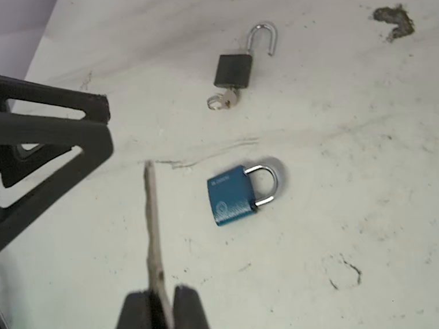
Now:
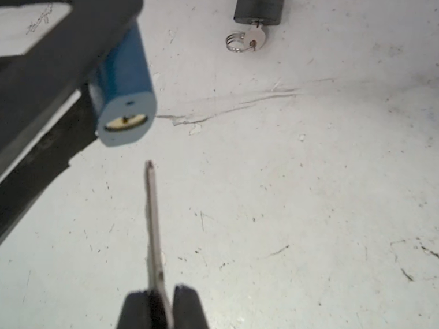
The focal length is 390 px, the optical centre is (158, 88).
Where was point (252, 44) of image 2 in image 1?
[227, 103]
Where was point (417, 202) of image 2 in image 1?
[340, 225]
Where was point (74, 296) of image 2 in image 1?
[96, 311]
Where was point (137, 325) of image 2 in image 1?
on the gripper
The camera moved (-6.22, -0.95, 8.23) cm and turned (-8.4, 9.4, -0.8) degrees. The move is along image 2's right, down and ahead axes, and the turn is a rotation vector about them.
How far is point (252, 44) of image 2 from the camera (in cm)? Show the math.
Match in image 1: (227, 103)
Lens distortion: small
Without the rotation = (227, 103) rotated by (8.4, -9.4, 0.8) degrees = (163, 46)
Disparity in x = 163 - 252 = -89 px
Pixels from centre = 163 - 158 = 5 px
Depth = (focal length * move right - pixels from centre * move ahead) / disparity = (390 * (-6.22) - 5 * 8.23) / (-89) = (-2425.8 - 41.15) / (-89) = -2466.95 / (-89) = 27.7 cm
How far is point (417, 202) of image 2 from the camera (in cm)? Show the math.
Match in image 1: (340, 225)
Lens distortion: small, but non-square pixels can throw off triangulation
Depth by eye ≈ 21.0 cm
